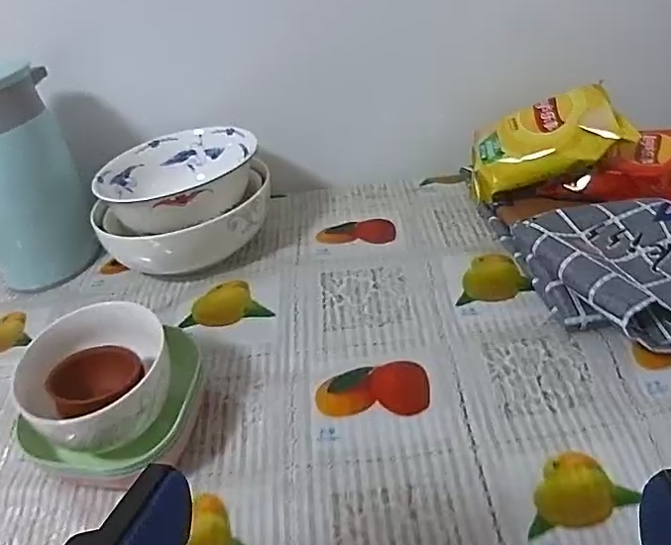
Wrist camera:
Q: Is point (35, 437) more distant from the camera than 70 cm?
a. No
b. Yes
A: a
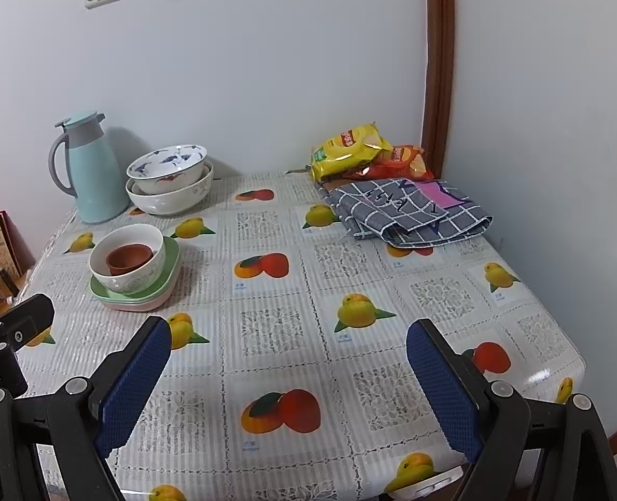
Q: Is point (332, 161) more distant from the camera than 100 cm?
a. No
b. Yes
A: a
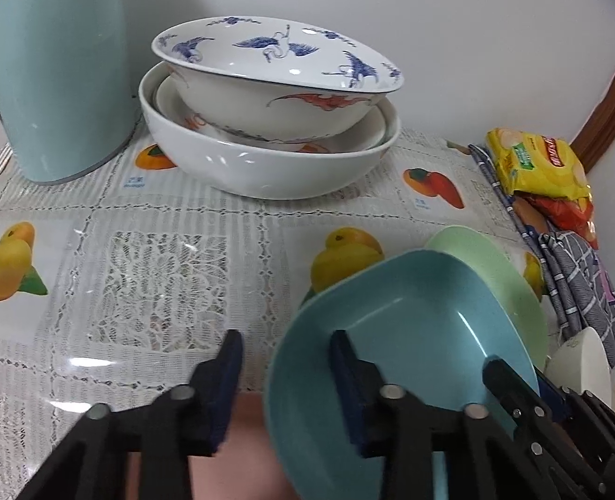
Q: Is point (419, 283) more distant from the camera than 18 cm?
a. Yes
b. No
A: b
